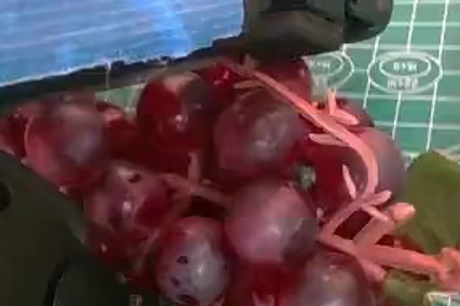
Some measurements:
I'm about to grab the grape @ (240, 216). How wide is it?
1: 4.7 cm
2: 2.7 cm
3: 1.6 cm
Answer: 3
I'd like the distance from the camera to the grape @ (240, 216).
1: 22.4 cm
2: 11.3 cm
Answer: 2
